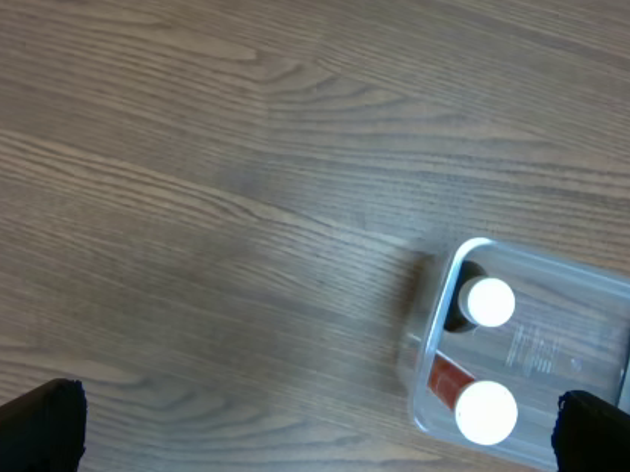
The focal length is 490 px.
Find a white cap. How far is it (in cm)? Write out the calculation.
Position in the image: (486, 407)
Endpoints: (486, 381), (486, 445)
Size in the image = 445 - 381 = 64 px
Physical size: about 3.4 cm
Depth = focal length * physical size / size in the image = 490 * 3.4 / 64 = 26.0 cm
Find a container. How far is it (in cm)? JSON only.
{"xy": [556, 339], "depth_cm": 41.4}
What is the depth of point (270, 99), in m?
0.409
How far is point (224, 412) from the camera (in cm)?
39.4
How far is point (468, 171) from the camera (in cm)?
41.7
